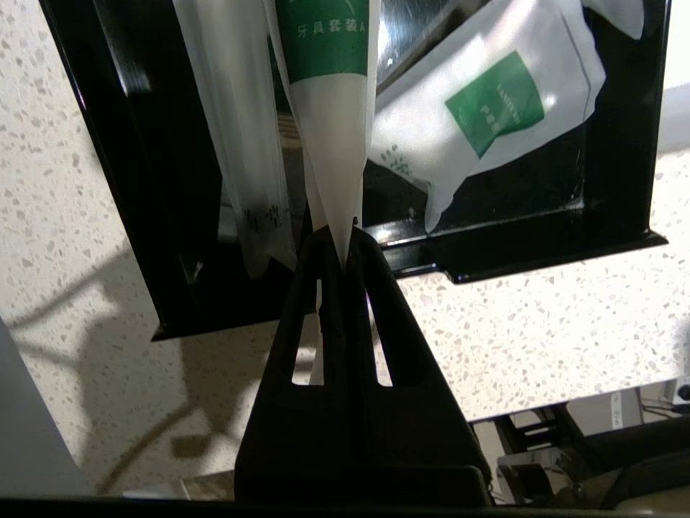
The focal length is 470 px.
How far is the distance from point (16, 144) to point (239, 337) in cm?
14.1

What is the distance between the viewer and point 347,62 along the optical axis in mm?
108

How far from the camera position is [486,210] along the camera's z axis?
22.8 centimetres

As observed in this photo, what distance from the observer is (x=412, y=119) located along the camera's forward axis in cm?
18.2

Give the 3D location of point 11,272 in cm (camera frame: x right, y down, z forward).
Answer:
(-17.0, 0.7, 22.3)

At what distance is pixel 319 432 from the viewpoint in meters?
0.075

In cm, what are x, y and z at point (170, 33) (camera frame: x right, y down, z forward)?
(-7.2, -9.3, 18.7)

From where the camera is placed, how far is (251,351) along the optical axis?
0.823ft

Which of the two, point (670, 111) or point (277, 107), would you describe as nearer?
point (277, 107)

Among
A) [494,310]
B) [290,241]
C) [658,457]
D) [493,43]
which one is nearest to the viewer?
[493,43]

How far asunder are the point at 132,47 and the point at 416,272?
152 mm

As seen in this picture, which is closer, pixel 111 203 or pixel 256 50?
pixel 256 50

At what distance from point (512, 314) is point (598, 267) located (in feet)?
0.157

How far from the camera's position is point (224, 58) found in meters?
0.177

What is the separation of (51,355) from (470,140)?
0.236 m

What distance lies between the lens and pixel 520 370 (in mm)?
267

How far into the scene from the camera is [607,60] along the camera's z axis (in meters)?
0.190

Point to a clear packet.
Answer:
[242,144]
